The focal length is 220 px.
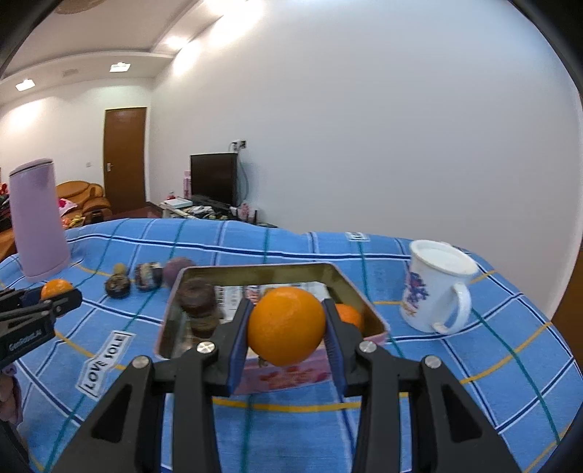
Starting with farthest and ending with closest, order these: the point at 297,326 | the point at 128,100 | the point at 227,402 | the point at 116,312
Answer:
the point at 128,100 > the point at 116,312 > the point at 227,402 > the point at 297,326

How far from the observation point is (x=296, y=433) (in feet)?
0.408

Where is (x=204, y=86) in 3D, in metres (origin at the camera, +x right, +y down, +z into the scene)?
(-0.901, -1.831, 1.884)

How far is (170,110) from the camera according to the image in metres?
2.526

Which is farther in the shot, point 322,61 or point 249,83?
point 249,83

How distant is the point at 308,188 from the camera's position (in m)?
1.400

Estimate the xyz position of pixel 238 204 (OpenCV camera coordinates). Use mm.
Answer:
(-402, -389, 1871)

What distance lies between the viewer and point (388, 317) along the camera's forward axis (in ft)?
0.864

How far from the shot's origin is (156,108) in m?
2.914

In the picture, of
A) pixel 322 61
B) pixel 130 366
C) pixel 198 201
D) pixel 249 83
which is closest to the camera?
pixel 130 366

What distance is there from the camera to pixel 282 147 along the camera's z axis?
4.766ft

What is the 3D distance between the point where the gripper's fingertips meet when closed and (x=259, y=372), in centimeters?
5.7

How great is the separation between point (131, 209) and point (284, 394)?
4.675 m

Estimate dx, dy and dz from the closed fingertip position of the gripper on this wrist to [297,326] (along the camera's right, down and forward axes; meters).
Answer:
(0.004, -0.004, -0.039)

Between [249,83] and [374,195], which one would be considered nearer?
[374,195]

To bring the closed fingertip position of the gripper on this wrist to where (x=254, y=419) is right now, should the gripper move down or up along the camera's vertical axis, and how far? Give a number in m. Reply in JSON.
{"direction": "down", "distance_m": 0.095}

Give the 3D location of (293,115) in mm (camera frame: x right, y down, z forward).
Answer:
(58, -907, 1316)

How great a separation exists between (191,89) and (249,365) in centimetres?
303.9

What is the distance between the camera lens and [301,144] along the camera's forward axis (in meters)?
1.347

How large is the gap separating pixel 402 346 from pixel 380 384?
194 mm

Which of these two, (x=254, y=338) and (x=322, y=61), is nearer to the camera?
(x=254, y=338)

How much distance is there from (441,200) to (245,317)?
3.725ft

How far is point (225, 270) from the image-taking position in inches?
10.74

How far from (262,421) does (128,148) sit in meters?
4.721

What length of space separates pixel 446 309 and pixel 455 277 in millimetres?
47

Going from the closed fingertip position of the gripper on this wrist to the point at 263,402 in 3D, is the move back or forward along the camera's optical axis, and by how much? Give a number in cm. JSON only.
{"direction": "forward", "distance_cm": 2.2}

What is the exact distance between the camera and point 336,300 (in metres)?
0.289
